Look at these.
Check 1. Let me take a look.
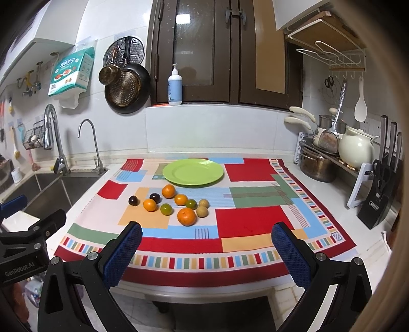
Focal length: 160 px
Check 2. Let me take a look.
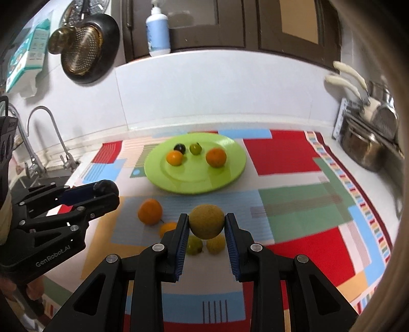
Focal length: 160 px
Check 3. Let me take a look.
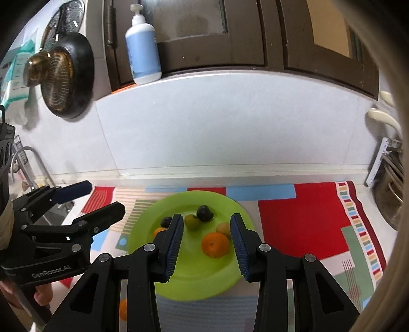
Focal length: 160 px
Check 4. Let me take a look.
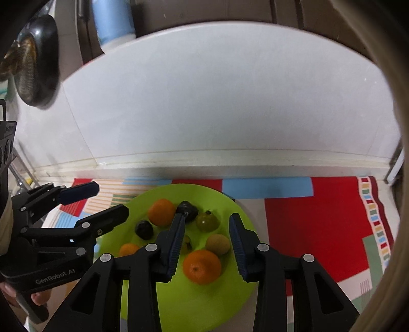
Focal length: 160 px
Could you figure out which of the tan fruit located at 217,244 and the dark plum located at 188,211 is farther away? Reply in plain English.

Looks like the dark plum.

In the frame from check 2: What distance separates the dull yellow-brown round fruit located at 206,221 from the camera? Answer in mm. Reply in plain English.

Roughly 105 millimetres.

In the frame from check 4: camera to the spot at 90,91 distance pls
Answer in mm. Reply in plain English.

About 175 millimetres.

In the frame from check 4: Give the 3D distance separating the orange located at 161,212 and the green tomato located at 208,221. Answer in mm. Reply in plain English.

61 millimetres or so.

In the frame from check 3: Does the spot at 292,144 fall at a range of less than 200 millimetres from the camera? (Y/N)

N

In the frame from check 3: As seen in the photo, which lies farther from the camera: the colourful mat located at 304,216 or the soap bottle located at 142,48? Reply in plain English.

Farther: the colourful mat

